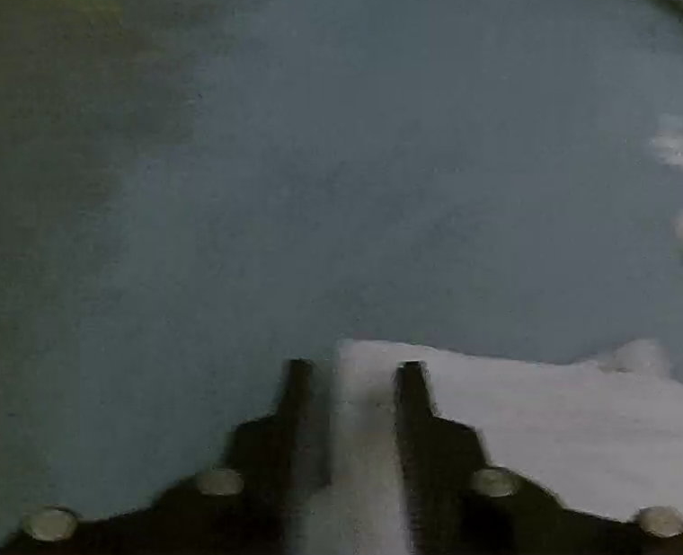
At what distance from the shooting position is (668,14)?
24.9 cm

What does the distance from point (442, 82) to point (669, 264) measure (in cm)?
12.5

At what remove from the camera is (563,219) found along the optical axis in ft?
0.641

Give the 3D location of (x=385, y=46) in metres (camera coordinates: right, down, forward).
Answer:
(0.016, -0.086, 0.191)

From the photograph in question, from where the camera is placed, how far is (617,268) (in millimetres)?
198

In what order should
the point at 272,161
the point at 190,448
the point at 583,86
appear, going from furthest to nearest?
the point at 583,86, the point at 272,161, the point at 190,448

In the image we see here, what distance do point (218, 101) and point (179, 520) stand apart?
0.136m

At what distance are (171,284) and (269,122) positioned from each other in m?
0.062

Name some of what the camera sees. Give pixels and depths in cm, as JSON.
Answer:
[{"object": "white garment", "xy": [681, 462], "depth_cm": 18.3}, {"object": "blue floral bedspread", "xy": [340, 138], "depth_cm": 17.8}]

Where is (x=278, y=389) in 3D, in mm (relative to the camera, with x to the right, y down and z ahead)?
(-18, 32, 155)

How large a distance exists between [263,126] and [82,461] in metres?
0.118

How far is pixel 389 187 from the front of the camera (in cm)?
17.9

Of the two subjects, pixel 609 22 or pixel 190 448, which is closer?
pixel 190 448

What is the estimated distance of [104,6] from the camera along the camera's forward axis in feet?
0.545

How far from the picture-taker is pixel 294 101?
17.7cm

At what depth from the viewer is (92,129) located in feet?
0.514

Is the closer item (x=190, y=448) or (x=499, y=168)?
(x=190, y=448)

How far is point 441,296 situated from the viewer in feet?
0.575
